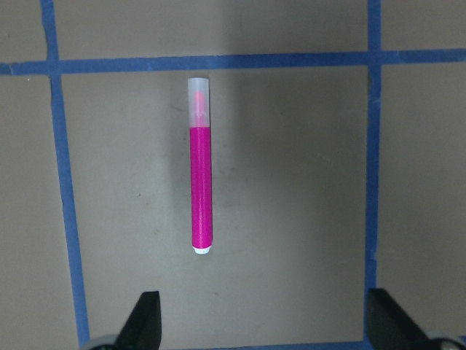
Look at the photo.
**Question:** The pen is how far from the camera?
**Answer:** 0.255 metres

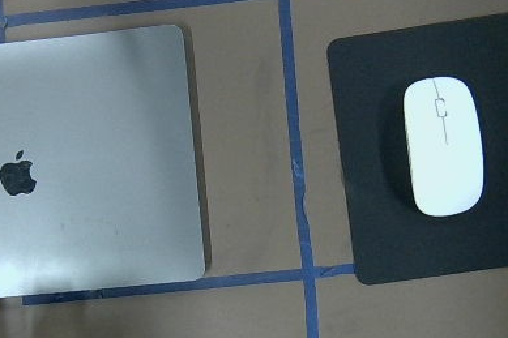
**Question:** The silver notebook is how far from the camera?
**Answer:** 0.508 metres

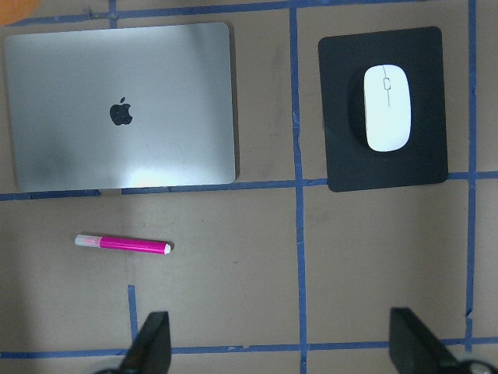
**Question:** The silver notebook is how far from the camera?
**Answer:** 0.483 metres

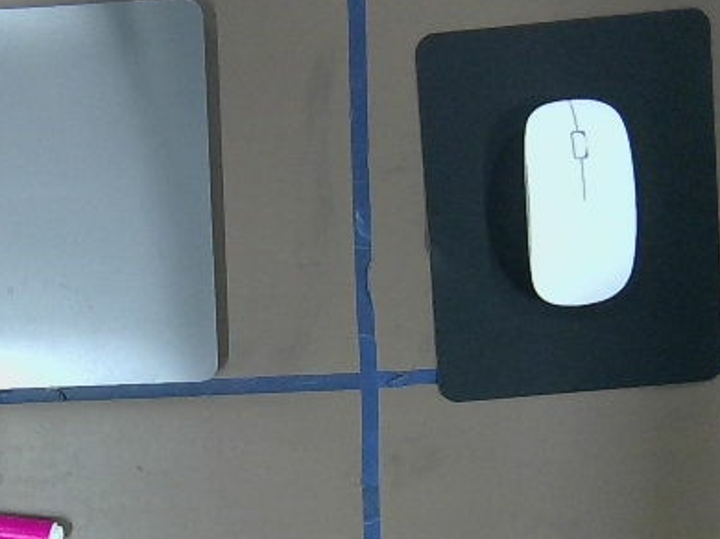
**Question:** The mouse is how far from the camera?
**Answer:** 0.458 metres

